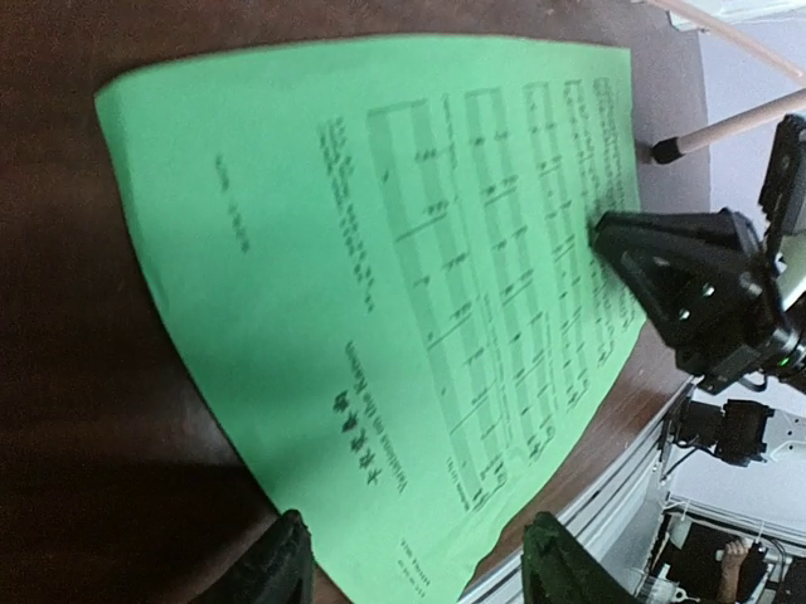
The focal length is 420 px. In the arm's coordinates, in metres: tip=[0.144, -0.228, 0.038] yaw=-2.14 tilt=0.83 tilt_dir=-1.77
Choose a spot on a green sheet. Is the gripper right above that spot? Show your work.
Green sheet: pixel (379, 278)
Spot straight below the gripper: (341, 486)
Gap right in the picture ≈ 0.014 m
Gap up in the picture ≈ 0.059 m
Picture right, in the arm's axes = (cos(yaw), sin(yaw)) = (cos(-2.14), sin(-2.14)) = (-0.539, -0.842)
Picture up, in the arm's axes = (-sin(yaw), cos(yaw)) = (0.842, -0.539)
Move = gap right × picture right + gap up × picture up = 0.014 × (-0.539, -0.842) + 0.059 × (0.842, -0.539) = (0.042, -0.044) m
New position = tip + move = (0.144, -0.228) + (0.042, -0.044) = (0.186, -0.272) m
Length of the move = √(0.042² + (-0.044)²) = 0.061 m
Lined up (within 0.02 m)? 0.061 ≥ 0.02, so no
